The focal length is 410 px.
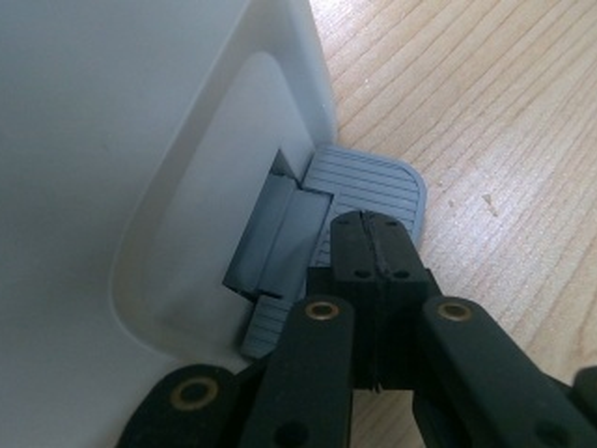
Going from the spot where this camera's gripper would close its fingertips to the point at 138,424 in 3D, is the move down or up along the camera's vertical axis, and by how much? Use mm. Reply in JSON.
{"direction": "down", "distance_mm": 17}

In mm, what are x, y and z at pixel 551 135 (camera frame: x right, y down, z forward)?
(82, -29, 126)

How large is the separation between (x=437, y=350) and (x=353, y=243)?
1.22 inches

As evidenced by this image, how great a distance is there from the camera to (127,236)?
0.214 feet

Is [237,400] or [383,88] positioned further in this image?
[383,88]

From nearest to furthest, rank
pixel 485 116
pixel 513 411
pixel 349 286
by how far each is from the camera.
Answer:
pixel 513 411 < pixel 349 286 < pixel 485 116

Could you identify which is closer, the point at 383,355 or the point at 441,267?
the point at 383,355

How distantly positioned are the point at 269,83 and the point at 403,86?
0.244ft

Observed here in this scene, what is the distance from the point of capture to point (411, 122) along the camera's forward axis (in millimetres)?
142

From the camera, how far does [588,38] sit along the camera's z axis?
0.136 metres

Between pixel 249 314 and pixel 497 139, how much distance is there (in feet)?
0.321

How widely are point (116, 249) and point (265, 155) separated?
0.048 meters

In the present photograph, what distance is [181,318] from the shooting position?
3.22 inches

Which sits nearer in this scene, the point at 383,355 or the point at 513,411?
the point at 513,411

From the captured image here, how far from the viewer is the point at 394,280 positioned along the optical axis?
0.075m

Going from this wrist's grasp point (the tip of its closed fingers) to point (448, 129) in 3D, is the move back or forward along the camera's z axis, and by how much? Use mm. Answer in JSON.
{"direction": "forward", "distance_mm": 24}

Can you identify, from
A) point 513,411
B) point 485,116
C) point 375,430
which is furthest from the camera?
point 485,116

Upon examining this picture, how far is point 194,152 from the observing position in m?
0.074

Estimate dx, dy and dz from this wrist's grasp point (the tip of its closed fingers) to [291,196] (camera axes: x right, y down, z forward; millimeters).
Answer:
(-18, -15, 3)

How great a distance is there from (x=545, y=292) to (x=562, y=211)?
26 mm

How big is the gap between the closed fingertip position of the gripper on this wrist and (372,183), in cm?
2.0

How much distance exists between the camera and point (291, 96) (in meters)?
0.107

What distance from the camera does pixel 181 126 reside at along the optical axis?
68 millimetres

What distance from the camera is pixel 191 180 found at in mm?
76

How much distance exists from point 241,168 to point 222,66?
0.081 ft

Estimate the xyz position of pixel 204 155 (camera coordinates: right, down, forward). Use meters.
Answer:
(-0.018, -0.013, 0.077)

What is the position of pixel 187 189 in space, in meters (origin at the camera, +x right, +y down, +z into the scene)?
(-0.020, -0.006, 0.076)
